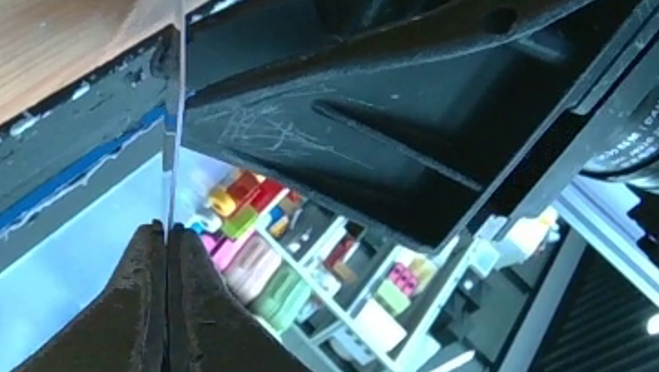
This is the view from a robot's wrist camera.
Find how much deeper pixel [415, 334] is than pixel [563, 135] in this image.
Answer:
406.0 centimeters
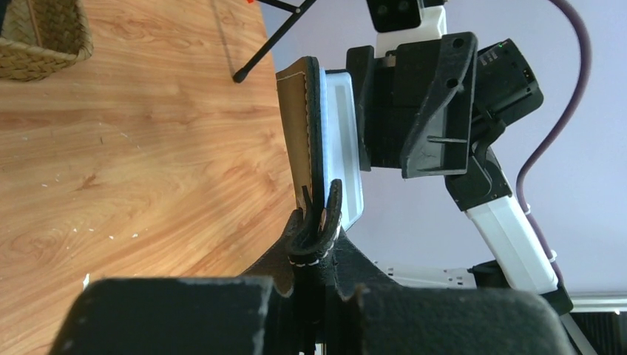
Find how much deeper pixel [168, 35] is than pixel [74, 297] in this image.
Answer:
15.9 centimeters
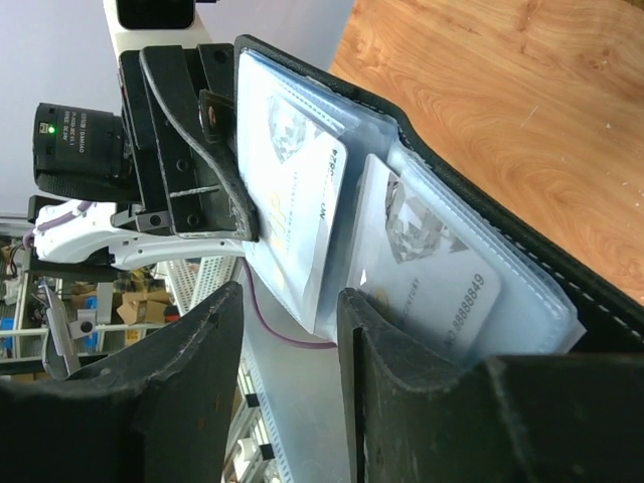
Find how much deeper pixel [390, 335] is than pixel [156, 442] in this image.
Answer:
3.0 centimeters
